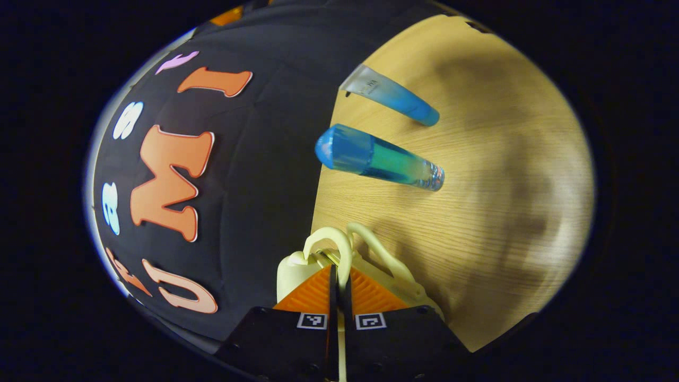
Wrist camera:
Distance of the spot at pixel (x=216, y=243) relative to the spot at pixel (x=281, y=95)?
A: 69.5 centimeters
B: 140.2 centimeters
A: 69.5 centimeters
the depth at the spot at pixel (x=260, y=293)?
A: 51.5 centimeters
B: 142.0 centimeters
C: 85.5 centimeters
A: 51.5 centimeters
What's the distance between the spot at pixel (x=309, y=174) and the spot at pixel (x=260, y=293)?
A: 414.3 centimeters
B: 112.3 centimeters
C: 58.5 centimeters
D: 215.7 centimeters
C: 58.5 centimeters
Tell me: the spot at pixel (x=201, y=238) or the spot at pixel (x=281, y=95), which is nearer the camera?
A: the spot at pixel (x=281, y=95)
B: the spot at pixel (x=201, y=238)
B: the spot at pixel (x=201, y=238)
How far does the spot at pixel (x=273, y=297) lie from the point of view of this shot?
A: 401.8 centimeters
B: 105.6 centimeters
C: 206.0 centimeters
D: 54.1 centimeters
D: 54.1 centimeters
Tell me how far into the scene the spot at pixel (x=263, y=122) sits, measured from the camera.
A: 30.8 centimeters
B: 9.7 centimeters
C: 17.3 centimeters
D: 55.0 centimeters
D: 55.0 centimeters
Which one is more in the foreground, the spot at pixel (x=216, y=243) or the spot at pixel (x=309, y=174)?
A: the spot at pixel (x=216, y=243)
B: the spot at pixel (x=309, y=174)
A: the spot at pixel (x=216, y=243)
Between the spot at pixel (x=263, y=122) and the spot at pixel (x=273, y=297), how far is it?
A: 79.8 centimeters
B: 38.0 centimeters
A: 79.8 centimeters
